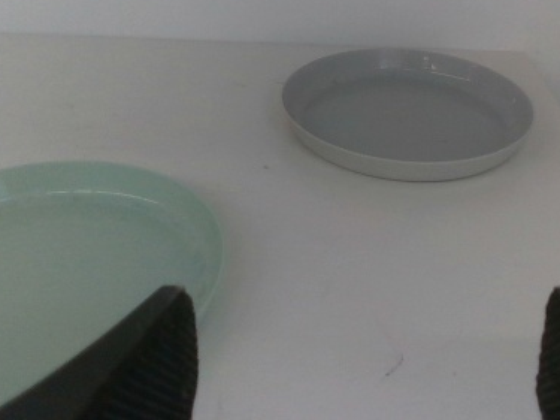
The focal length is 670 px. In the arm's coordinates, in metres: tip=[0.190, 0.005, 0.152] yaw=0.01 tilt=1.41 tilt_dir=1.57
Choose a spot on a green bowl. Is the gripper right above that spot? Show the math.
Green bowl: pixel (26, 272)
Spot straight below the gripper: below the image
Offset right in the image ≈ -0.161 m
Offset up in the image ≈ 0.182 m
Image right, in the arm's axes = (cos(yaw), sin(yaw)) = (cos(0.01), sin(0.01)) = (1.000, 0.010)
Image up, in the arm's axes = (-sin(yaw), cos(yaw)) = (-0.010, 1.000)
Move = offset right × image right + offset up × image up = -0.161 × (1.000, 0.010) + 0.182 × (-0.010, 1.000) = (-0.163, 0.180) m
New position = tip + move = (0.190, 0.005) + (-0.163, 0.180) = (0.027, 0.185) m
Distance to move = √((-0.163)² + 0.180²) = 0.243 m
Lined up (within 0.02 m)? 0.243 ≥ 0.02, so no
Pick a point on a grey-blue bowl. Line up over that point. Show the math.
Grey-blue bowl: pixel (405, 112)
Spot straight below the gripper: below the image
Offset right in the image ≈ 0.049 m
Offset up in the image ≈ 0.381 m
Image right, in the arm's axes = (cos(yaw), sin(yaw)) = (cos(0.01), sin(0.01)) = (1.000, 0.010)
Image up, in the arm's axes = (-sin(yaw), cos(yaw)) = (-0.010, 1.000)
Move = offset right × image right + offset up × image up = 0.049 × (1.000, 0.010) + 0.381 × (-0.010, 1.000) = (0.045, 0.381) m
New position = tip + move = (0.190, 0.005) + (0.045, 0.381) = (0.235, 0.386) m
Distance to move = √(0.045² + 0.381²) = 0.384 m
Already lined up (within 0.02 m)? 0.384 ≥ 0.02, so no
